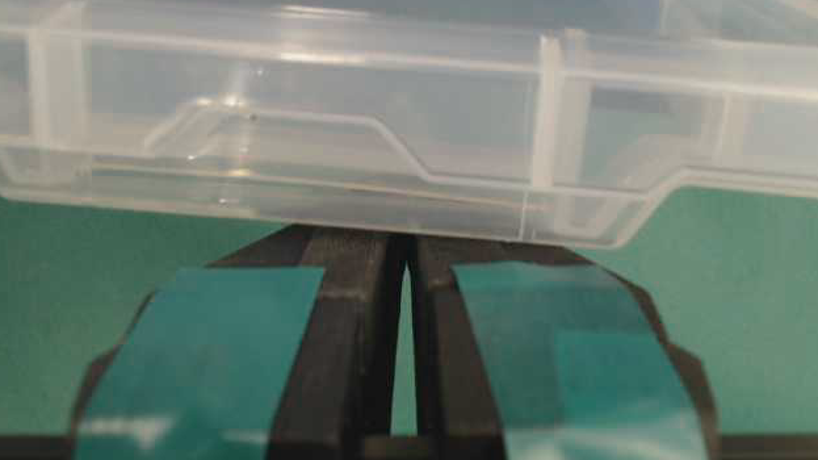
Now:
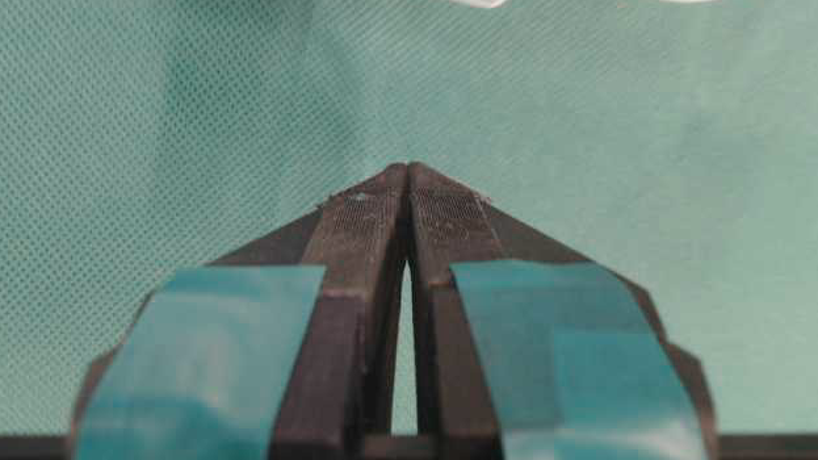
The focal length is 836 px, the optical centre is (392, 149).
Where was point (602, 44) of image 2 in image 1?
out of view
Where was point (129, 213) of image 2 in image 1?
out of view
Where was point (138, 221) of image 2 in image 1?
out of view
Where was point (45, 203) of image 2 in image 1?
out of view
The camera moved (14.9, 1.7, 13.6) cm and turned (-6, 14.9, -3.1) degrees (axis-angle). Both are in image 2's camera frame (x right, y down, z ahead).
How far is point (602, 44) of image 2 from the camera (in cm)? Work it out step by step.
Match in image 1: out of view, so can't triangulate
Depth ≈ 18.6 cm
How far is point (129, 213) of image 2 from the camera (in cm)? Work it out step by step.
Match in image 1: out of view, so can't triangulate
Depth ≈ 18.5 cm
